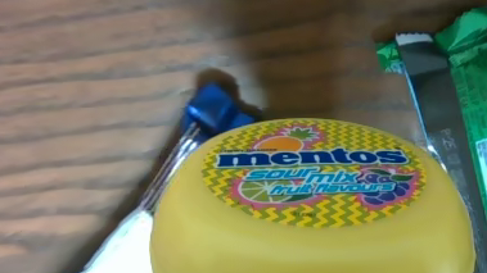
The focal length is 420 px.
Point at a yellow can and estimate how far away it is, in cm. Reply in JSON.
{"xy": [312, 251], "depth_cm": 5.9}
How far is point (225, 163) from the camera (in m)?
0.08
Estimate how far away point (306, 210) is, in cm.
6.5
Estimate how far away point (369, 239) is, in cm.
6.1
